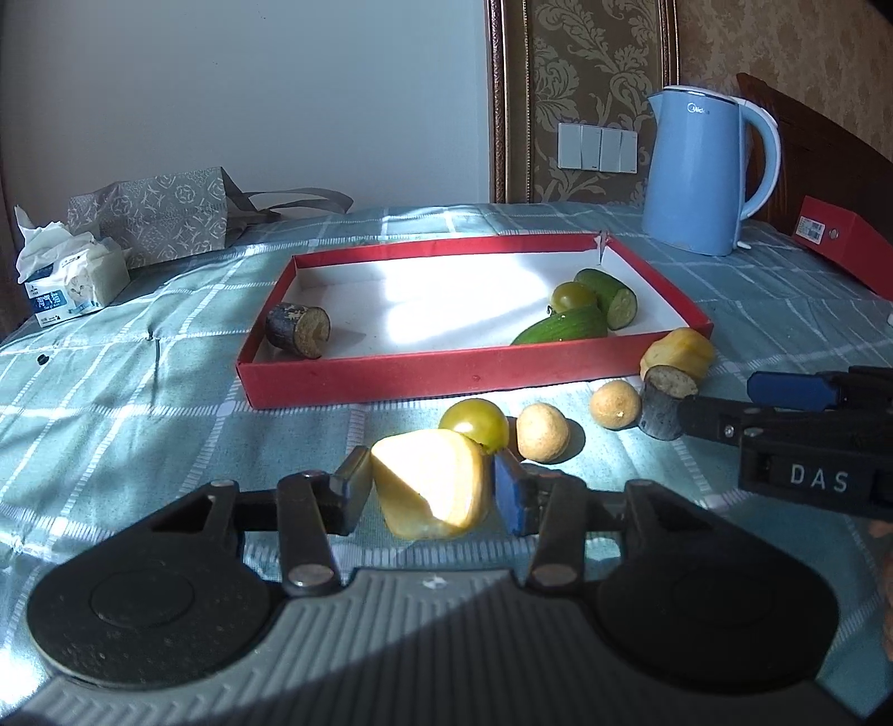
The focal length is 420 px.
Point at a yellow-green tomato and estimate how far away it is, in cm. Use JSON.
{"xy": [475, 422], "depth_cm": 19.0}
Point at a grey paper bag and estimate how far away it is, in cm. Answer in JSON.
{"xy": [151, 215], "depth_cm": 46.9}
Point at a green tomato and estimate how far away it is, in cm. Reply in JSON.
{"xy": [572, 296], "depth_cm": 28.9}
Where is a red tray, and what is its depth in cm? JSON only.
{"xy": [425, 380], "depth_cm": 23.6}
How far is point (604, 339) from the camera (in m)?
0.231
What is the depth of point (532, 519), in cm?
9.7
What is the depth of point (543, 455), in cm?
19.1
